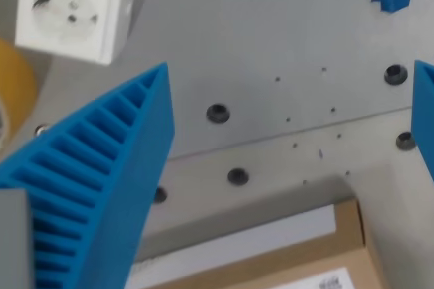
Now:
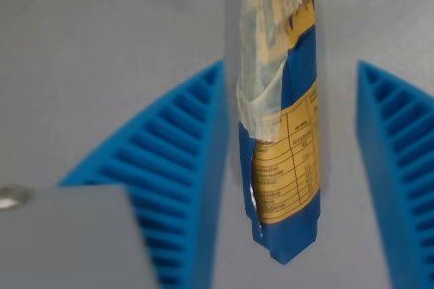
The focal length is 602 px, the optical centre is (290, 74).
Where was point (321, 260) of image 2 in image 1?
[398, 33]
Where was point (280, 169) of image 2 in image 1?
out of view
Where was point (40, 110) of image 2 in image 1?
out of view
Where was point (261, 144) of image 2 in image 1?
out of view
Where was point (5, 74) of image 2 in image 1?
out of view
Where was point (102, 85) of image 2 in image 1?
out of view
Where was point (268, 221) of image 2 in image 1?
out of view
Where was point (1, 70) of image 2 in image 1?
out of view
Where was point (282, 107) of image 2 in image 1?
out of view
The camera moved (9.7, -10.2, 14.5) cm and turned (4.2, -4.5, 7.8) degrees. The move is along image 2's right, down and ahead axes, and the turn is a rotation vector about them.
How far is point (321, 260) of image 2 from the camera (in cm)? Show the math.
In image 1: (398, 33)
Lens distortion: small
With the camera's turn undone = (398, 33) rotated by (-4.2, 4.5, -7.8) degrees = (443, 59)
Disparity in y = 59 - 260 = -201 px
Pixels from centre = 59 - 74 = -15 px
Depth = (focal length * move down - pixels from centre * move ahead) / disparity = (602 * (-10.2) - (-15) * 14.5) / (-201) = (-6140.4 - (-217.5)) / (-201) = -5922.9 / (-201) = 29.5 cm
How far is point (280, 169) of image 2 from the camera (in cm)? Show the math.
In image 1: out of view, so can't triangulate
Depth ≈ 23.7 cm
